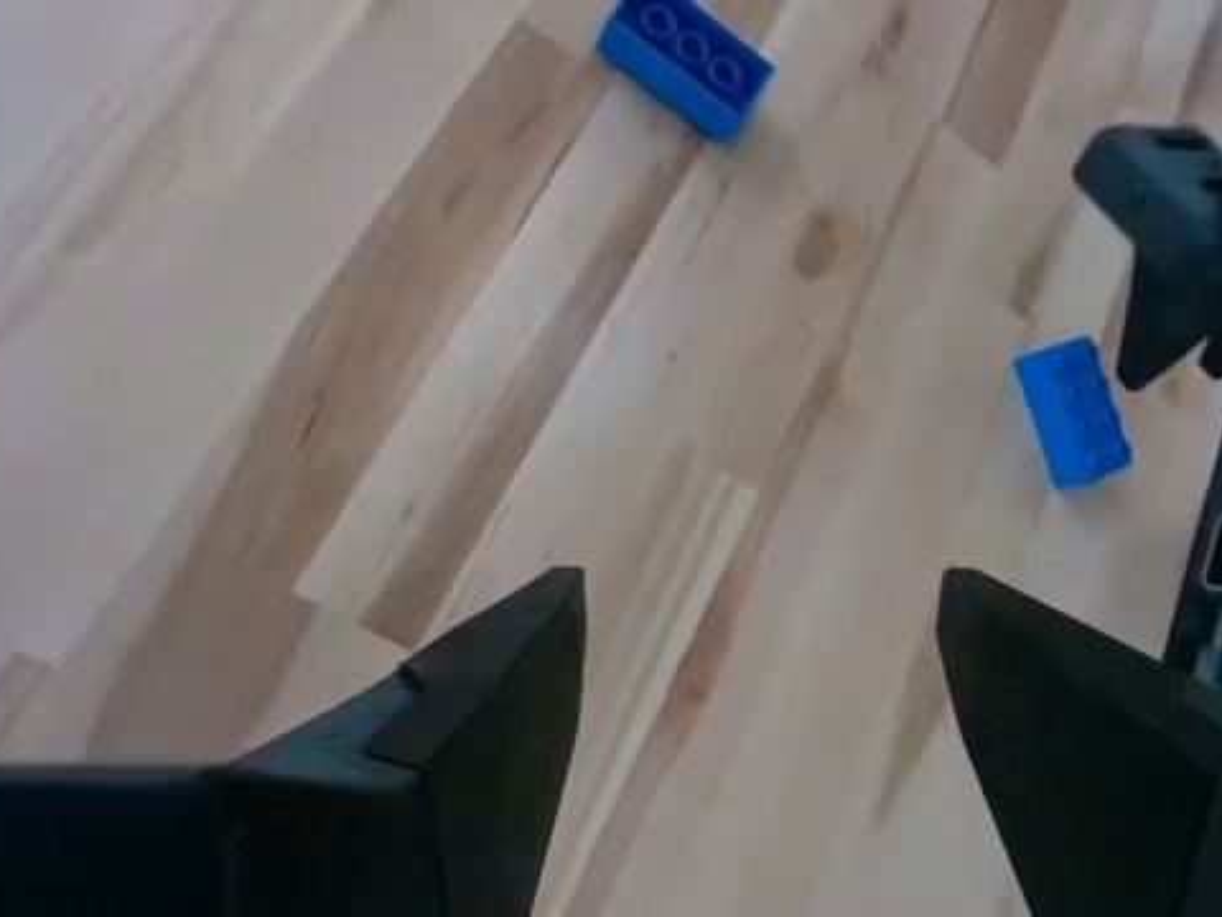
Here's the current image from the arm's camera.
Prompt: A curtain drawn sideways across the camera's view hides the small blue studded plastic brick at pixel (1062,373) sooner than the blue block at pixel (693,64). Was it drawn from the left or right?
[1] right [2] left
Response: 1

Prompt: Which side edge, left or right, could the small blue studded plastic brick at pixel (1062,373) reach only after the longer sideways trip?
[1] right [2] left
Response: 2

